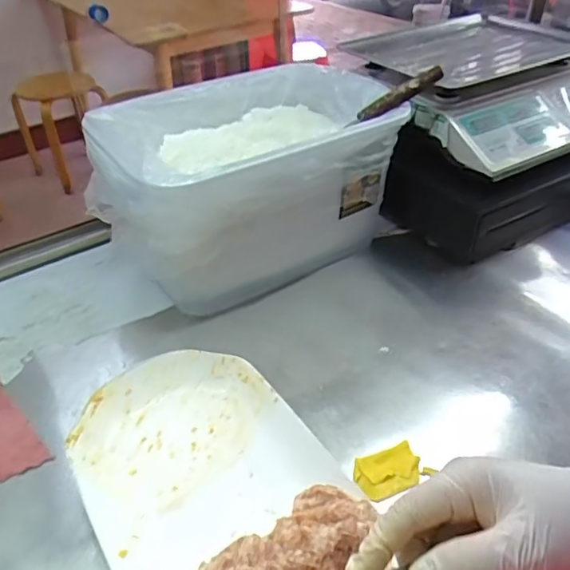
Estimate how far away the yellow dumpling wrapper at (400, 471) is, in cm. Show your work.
Edge pixels: (353, 476), (437, 470)
Actual span: about 7.9 cm
Span in pixels = sqrt((437 - 353)^2 + (476 - 470)^2) = 84 px
Focal length: about 560 px
Depth = focal length * actual span / span in pixels = 560 * 7.9 / 84 = 52.7 cm
